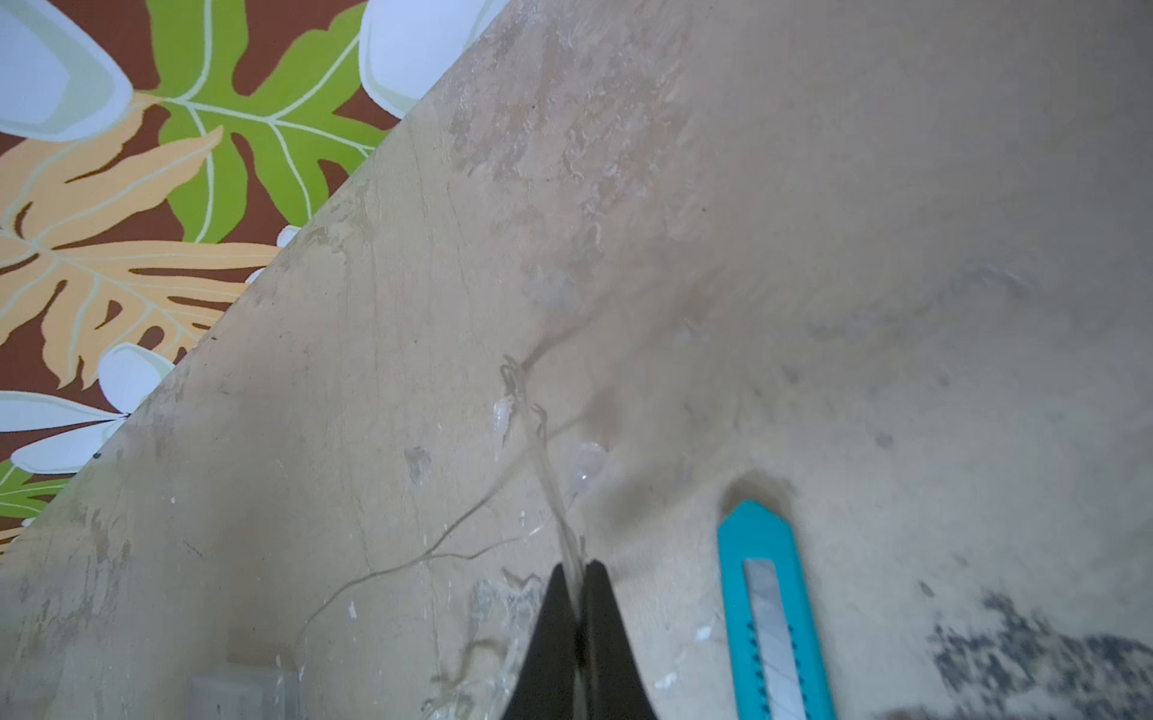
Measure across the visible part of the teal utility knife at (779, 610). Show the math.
Actual size ≈ 2.5 cm
Endpoints: (726, 618), (810, 607)
Size in pixels = √((810 − 726)² + (618 − 607)²) = 85 px
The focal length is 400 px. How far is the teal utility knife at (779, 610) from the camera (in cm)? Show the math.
Distance from the camera = focal length × actual size / size in pixels = 400 × 2.5 / 85 = 11.8 cm
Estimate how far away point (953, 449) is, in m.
0.121
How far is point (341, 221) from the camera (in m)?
0.260
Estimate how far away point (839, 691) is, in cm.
12.5
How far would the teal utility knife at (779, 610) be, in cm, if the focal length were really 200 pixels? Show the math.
Distance from the camera = focal length × actual size / size in pixels = 200 × 2.5 / 85 = 5.9 cm
